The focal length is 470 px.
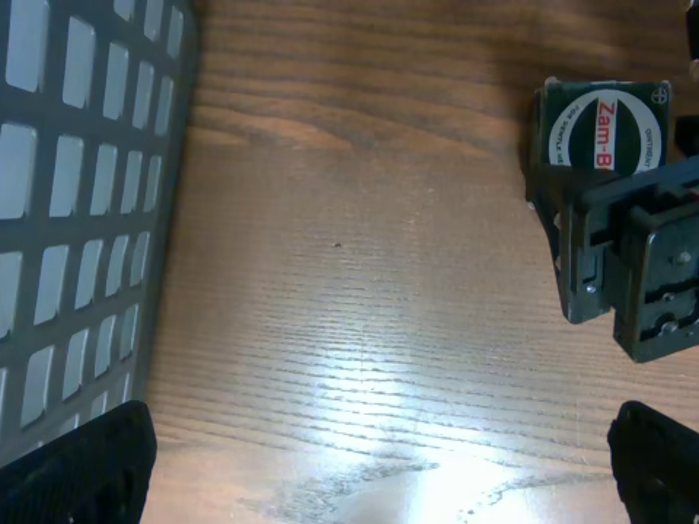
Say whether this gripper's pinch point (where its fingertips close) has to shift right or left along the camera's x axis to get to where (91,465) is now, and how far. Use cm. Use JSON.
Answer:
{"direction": "left", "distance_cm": 4.8}

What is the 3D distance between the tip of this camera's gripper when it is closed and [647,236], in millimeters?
107

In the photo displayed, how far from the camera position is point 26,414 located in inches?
6.55

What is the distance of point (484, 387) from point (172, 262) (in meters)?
0.197

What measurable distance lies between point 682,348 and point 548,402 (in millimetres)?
107

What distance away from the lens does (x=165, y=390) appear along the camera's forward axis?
0.293 m

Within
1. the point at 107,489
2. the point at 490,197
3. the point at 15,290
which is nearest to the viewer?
the point at 107,489

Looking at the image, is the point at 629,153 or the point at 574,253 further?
the point at 629,153

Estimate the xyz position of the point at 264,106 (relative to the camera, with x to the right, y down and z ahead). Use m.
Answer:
(-0.047, -0.087, 0.269)

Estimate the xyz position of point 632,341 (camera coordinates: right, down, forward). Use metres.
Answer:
(0.104, 0.029, 0.167)

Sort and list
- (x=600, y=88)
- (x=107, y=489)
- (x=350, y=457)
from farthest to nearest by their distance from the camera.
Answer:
(x=350, y=457) > (x=600, y=88) > (x=107, y=489)

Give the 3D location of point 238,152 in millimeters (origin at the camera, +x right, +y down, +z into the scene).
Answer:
(-63, -63, 273)

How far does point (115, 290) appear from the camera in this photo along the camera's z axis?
0.219 meters

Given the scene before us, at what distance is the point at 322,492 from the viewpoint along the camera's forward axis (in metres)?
0.288

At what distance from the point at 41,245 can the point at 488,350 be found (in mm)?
218

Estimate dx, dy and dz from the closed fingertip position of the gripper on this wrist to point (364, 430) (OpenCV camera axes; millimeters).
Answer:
(5, 66, 186)

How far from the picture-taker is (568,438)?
10.52 inches

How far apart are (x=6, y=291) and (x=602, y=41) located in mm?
286

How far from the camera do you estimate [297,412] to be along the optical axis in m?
0.285

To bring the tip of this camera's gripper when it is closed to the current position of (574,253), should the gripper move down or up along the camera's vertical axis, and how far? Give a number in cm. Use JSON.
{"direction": "up", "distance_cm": 3.7}

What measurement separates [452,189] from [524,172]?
1.61 inches

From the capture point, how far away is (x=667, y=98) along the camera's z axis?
219 millimetres

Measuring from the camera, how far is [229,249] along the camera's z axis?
0.919ft

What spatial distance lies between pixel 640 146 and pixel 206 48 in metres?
0.236

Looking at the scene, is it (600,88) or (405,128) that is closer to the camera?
(600,88)

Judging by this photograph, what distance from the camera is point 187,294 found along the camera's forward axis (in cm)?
28.6

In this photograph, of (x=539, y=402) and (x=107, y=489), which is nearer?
(x=107, y=489)
